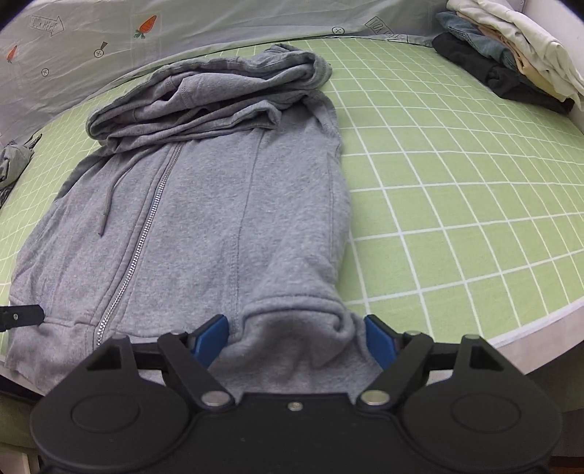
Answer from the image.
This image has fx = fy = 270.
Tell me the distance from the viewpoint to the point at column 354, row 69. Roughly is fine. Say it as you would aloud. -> thirty-five centimetres
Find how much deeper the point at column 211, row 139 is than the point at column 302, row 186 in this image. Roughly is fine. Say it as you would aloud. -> six centimetres
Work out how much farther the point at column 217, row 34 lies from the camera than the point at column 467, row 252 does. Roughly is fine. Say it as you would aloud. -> twenty-eight centimetres
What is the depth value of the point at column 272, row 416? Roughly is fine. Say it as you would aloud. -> five centimetres
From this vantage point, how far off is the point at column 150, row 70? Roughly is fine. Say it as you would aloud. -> forty-eight centimetres
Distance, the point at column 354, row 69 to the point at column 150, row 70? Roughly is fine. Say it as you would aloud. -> forty-eight centimetres
